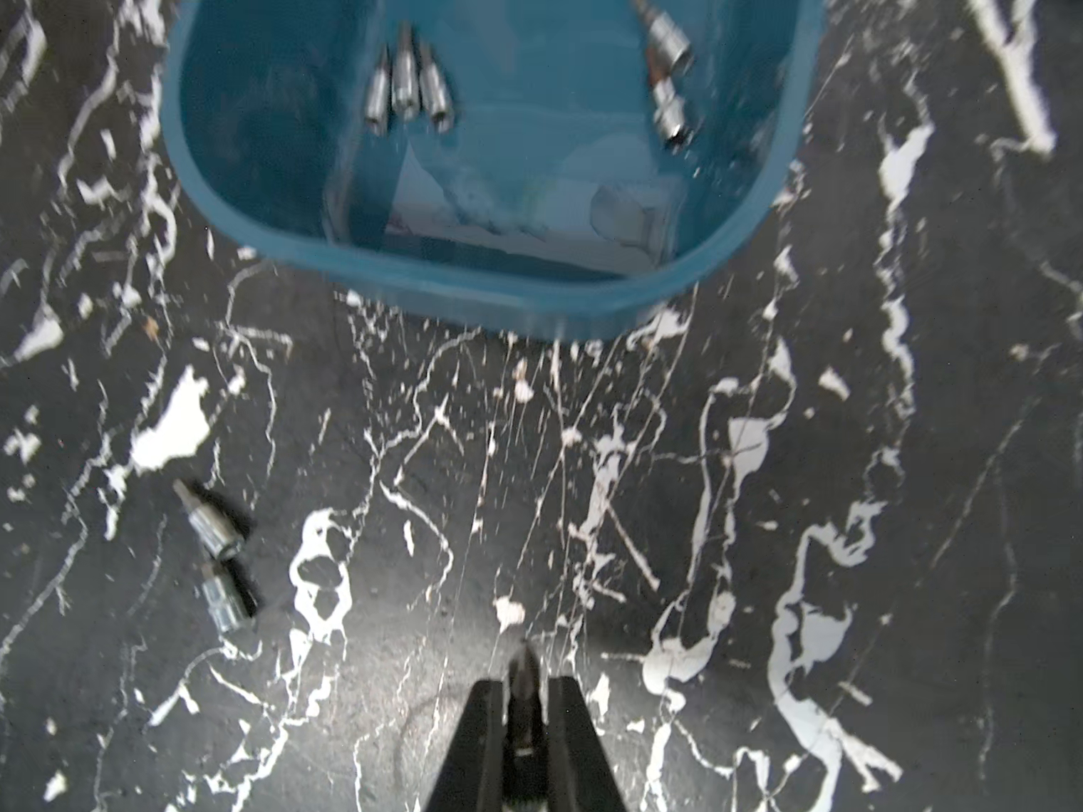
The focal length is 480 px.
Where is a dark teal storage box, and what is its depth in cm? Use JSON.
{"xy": [534, 224], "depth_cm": 18.1}
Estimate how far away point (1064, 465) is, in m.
0.156
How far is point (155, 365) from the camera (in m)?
0.195
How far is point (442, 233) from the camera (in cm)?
18.5
